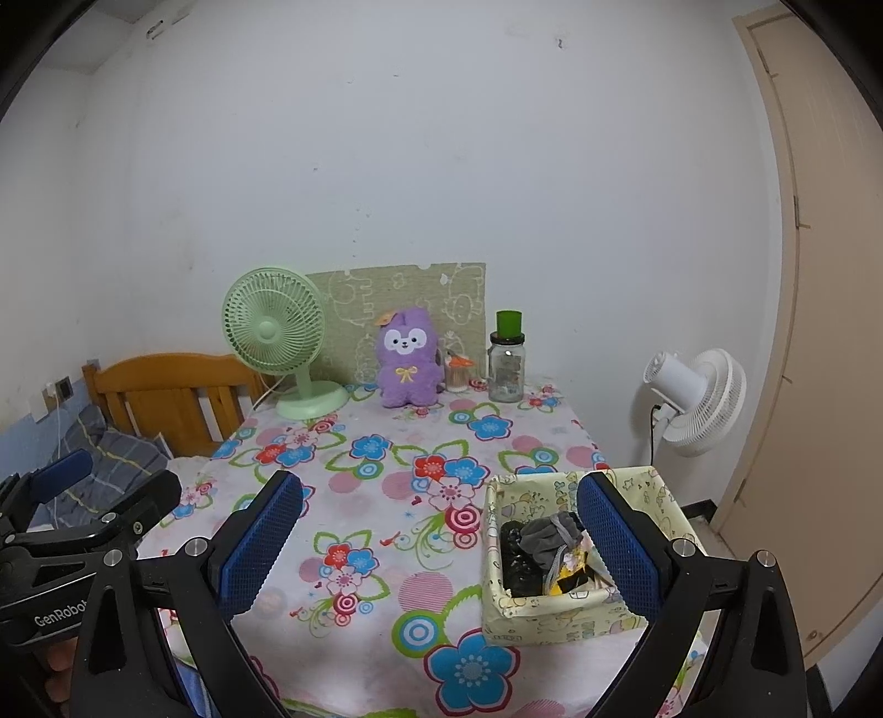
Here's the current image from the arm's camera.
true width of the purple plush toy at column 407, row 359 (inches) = 5.0
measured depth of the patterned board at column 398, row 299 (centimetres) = 79.0
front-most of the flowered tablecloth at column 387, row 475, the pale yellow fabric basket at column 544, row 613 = pale yellow fabric basket
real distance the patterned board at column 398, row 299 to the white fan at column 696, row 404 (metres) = 0.780
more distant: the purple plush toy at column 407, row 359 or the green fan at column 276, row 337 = purple plush toy
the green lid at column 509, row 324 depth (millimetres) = 670
